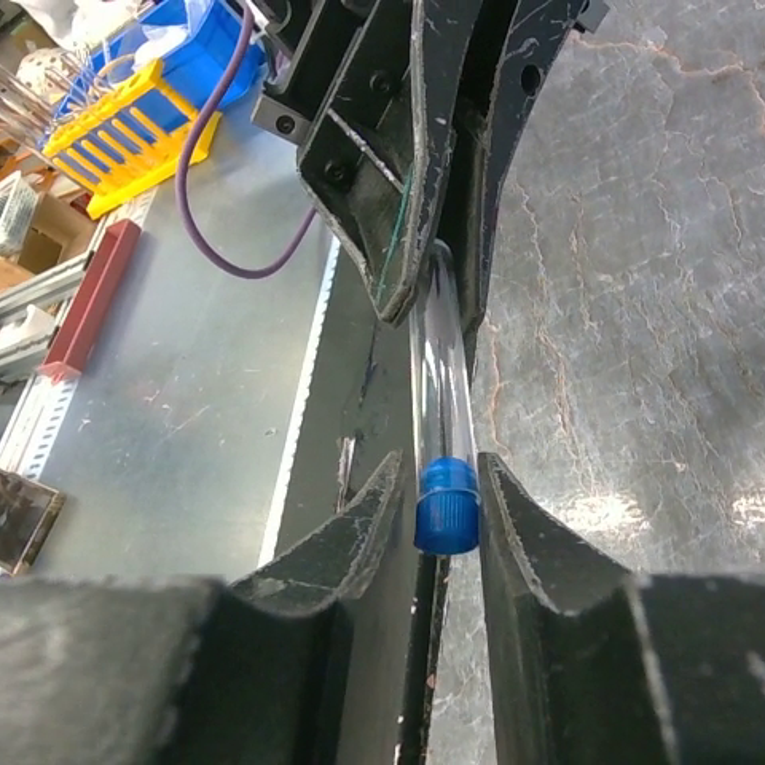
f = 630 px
Quick check: width of the blue-capped test tube? 0.012 m
From where this photo was taken, how far away is the blue-capped test tube? 0.133 m
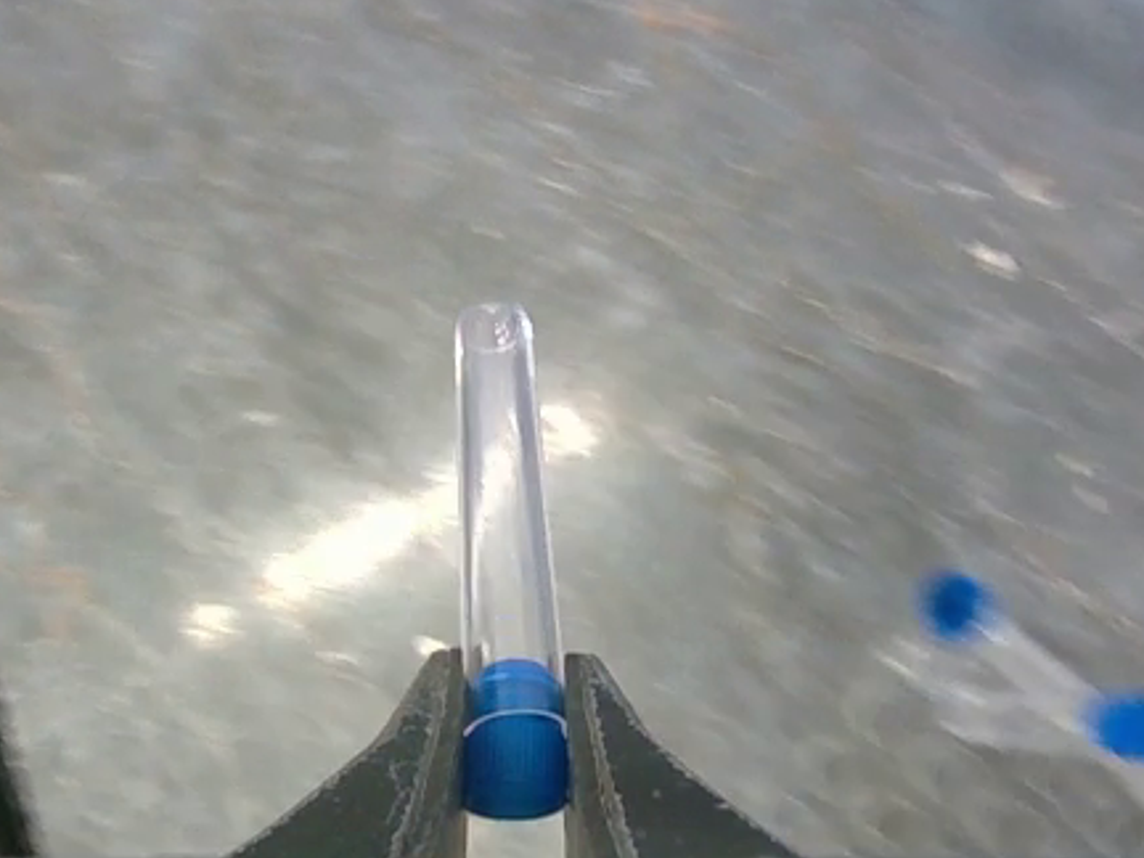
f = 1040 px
From where this photo was taken, how far away is the blue-capped test tube located at (512, 628)? 0.133 m
